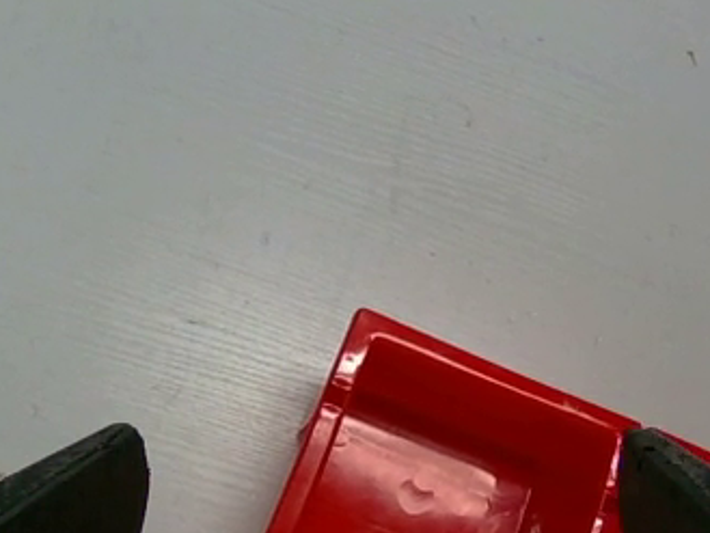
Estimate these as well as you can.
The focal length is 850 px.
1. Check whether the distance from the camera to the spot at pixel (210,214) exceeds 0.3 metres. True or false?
true
